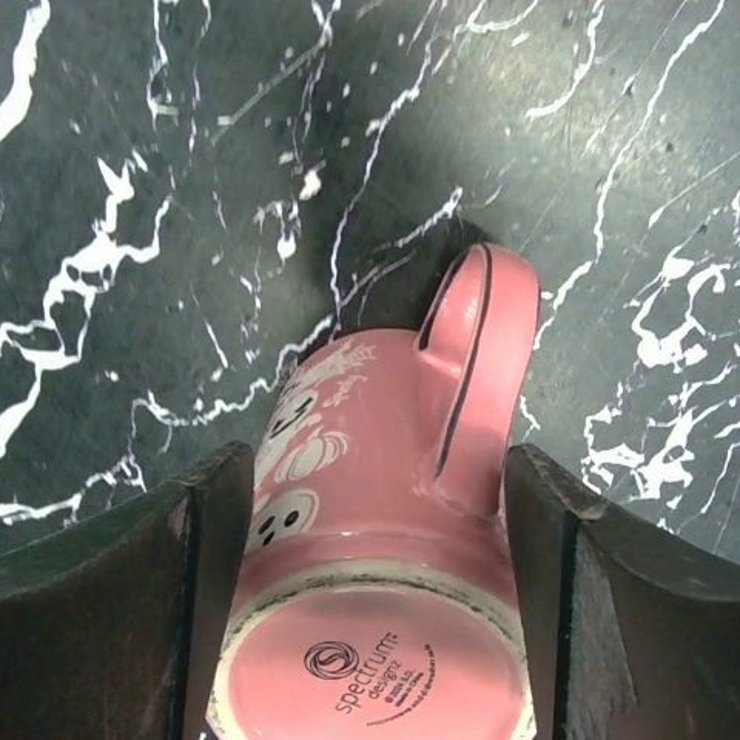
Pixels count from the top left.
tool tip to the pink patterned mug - 38mm.
